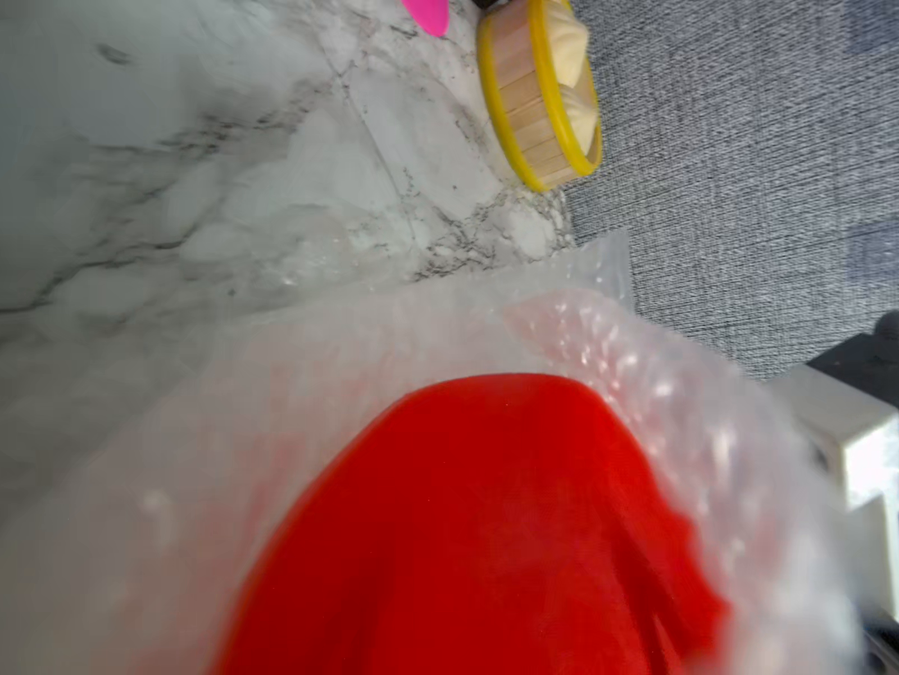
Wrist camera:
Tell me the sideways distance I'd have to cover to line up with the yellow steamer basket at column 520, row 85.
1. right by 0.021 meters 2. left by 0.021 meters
1
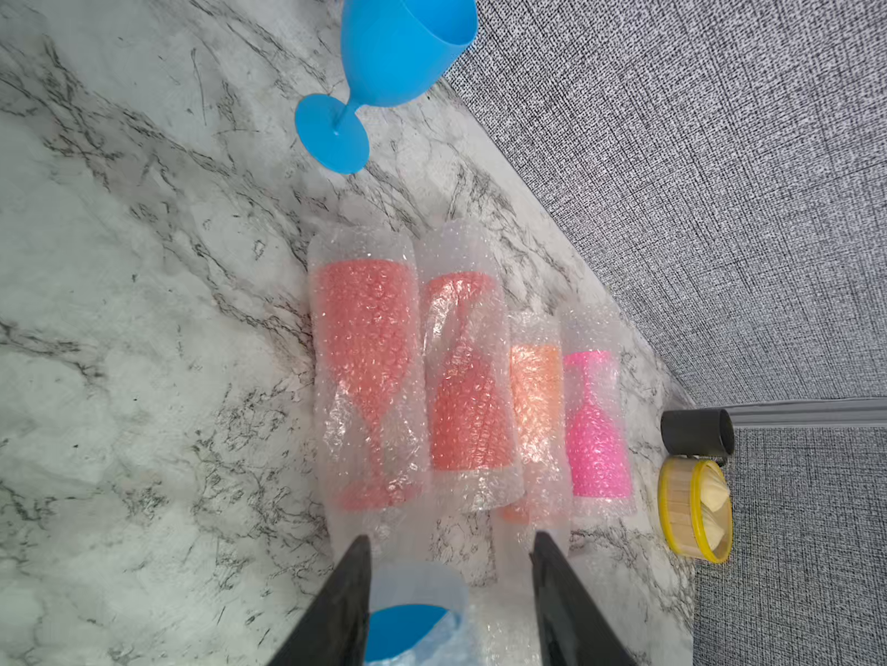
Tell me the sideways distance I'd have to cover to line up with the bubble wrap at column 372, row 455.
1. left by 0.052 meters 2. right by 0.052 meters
1
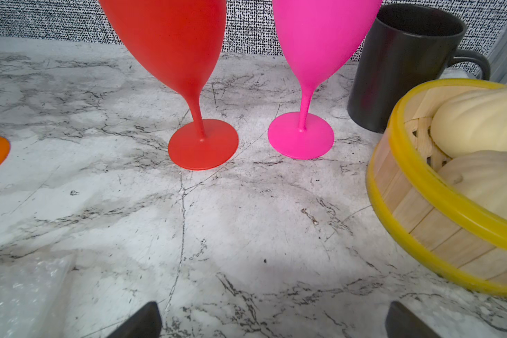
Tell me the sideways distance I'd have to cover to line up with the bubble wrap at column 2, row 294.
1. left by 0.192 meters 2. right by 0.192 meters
1
